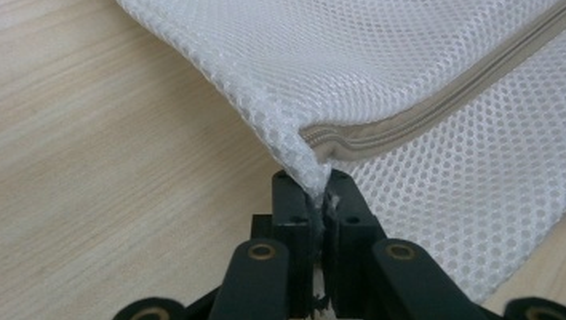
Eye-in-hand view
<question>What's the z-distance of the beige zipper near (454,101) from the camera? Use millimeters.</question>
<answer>around 165 millimeters</answer>
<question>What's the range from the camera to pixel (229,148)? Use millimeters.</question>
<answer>around 150 millimeters</answer>
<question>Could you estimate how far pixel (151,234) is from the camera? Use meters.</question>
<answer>around 0.126 meters</answer>
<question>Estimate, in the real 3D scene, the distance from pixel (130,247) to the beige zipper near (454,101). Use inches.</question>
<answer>around 6.1 inches</answer>
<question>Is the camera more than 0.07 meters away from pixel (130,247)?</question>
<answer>yes</answer>
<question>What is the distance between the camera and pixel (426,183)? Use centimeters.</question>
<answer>around 13.8 centimeters</answer>
